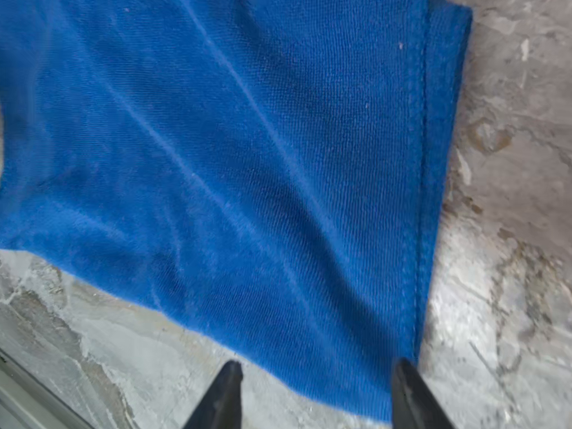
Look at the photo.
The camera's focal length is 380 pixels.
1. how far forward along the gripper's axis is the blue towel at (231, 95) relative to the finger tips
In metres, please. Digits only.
0.101
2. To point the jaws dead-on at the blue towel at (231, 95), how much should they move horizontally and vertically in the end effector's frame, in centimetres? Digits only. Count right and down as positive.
(-3.6, -3.8)
